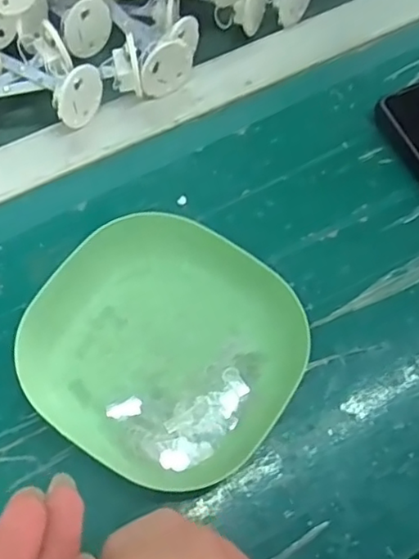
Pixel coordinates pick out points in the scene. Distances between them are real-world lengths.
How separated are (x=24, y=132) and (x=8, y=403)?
196 mm

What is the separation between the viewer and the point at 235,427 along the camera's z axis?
0.34 m

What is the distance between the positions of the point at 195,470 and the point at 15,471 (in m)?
0.10

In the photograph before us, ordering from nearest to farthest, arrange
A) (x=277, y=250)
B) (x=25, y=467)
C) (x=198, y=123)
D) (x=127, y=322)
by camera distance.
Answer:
(x=25, y=467)
(x=127, y=322)
(x=277, y=250)
(x=198, y=123)

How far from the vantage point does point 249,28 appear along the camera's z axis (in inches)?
19.25

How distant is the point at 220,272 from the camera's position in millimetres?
367

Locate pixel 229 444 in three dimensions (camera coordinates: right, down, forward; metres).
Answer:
(0.011, 0.091, 0.331)

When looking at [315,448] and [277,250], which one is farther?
[277,250]

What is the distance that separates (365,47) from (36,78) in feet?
0.78

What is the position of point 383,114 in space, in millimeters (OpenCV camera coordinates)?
(119, -112, 452)

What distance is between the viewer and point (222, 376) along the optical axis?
34.9 cm

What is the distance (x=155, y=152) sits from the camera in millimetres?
423

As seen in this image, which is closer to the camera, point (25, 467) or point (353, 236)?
point (25, 467)

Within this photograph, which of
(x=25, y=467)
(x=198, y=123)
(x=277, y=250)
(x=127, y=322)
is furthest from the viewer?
(x=198, y=123)

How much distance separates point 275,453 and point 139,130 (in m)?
0.23

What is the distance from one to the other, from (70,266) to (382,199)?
21.4 cm

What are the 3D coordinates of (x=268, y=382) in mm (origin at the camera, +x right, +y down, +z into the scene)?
(33, 59, 346)

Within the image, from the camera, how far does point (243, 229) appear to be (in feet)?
1.32

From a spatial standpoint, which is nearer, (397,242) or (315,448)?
(315,448)

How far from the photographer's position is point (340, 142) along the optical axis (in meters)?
0.44

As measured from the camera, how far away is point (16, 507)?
159 millimetres

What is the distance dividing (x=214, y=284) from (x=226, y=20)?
0.23 metres

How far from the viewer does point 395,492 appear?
1.110 feet
